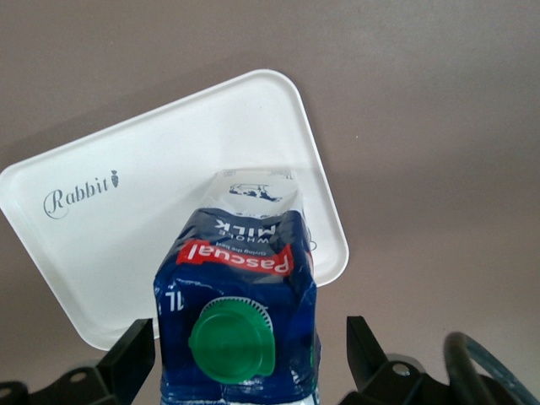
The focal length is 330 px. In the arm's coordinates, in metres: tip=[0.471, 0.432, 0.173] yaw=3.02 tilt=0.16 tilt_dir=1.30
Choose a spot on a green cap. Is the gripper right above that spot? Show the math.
Green cap: pixel (232, 342)
Where the gripper would land: (250, 322)
Gap right in the image ≈ -0.003 m
Gap up in the image ≈ 0.018 m (measured parallel to the ground, though from here the point appears below the landing spot)
Image right, in the arm's axes = (cos(yaw), sin(yaw)) = (cos(3.02), sin(3.02)) = (-0.993, 0.121)
Image up, in the arm's axes = (-sin(yaw), cos(yaw)) = (-0.121, -0.993)
Move = gap right × image right + gap up × image up = -0.003 × (-0.993, 0.121) + 0.018 × (-0.121, -0.993) = (0.001, -0.018) m
Target = tip + move = (0.471, 0.432) + (0.001, -0.018) = (0.472, 0.414) m
Length of the move = √(0.001² + (-0.018)²) = 0.018 m
Lined up (within 0.02 m)? 0.018 < 0.02, so yes
